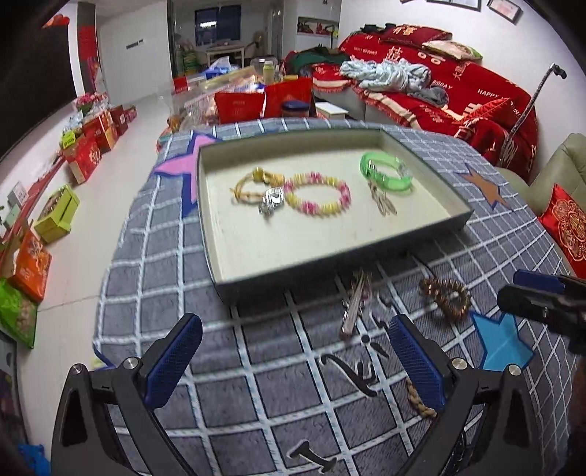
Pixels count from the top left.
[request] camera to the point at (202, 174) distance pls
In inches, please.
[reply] around 9.6 in
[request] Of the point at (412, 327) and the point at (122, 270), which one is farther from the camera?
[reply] the point at (122, 270)
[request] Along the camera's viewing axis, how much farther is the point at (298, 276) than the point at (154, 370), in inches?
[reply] around 4.0 in
